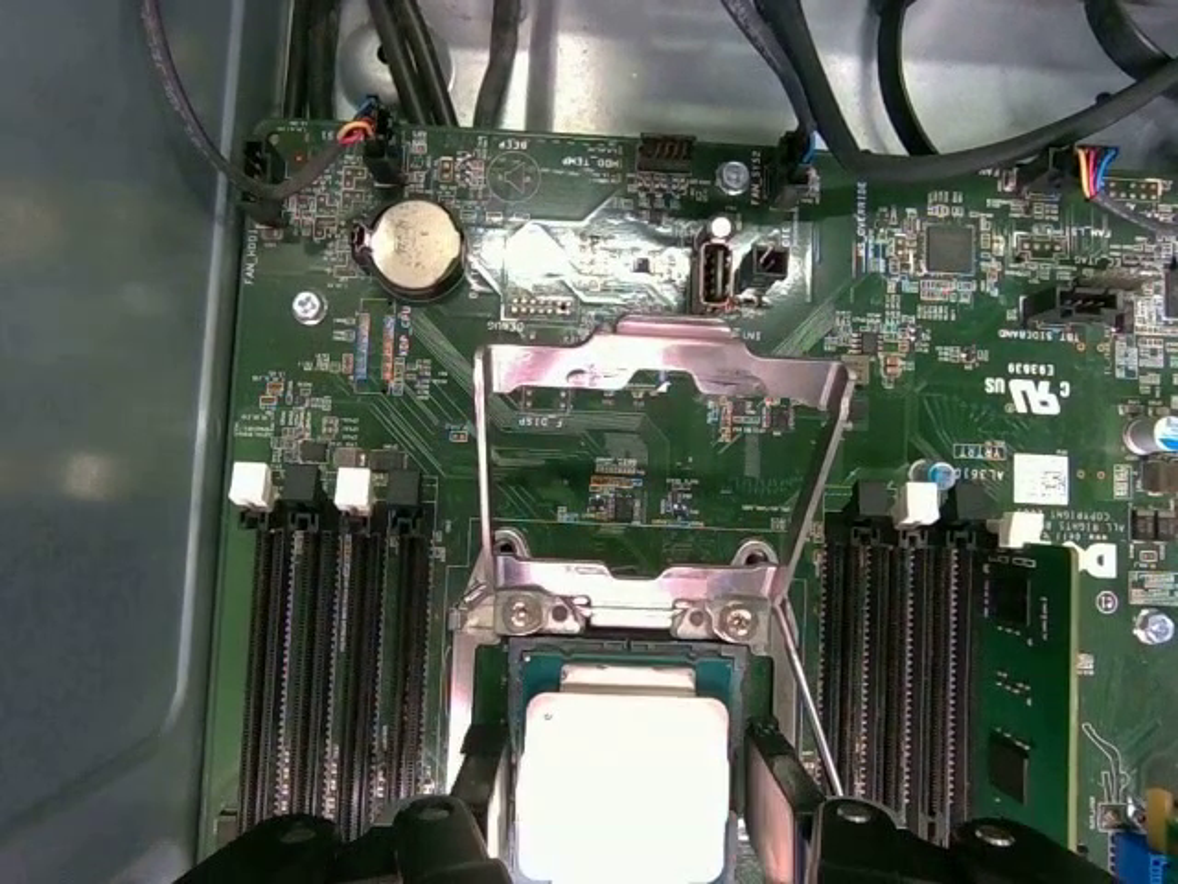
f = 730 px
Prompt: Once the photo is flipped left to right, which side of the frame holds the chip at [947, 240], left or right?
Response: left

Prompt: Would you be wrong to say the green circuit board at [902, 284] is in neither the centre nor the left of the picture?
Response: no

